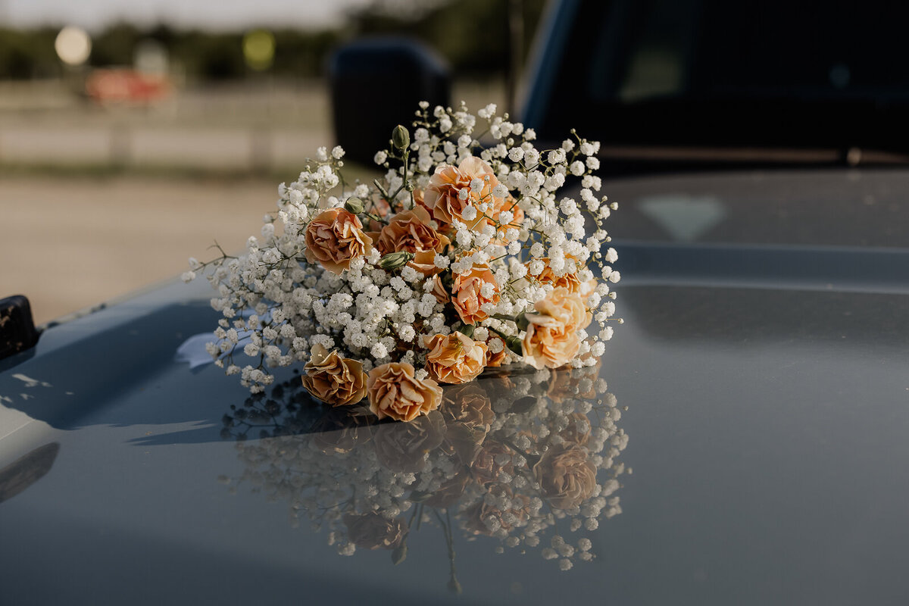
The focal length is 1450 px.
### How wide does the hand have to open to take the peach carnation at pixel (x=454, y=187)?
approx. 5.5 centimetres

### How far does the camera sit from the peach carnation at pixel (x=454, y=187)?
approx. 103.5 centimetres

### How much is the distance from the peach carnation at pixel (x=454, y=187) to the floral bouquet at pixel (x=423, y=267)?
approx. 6.0 centimetres

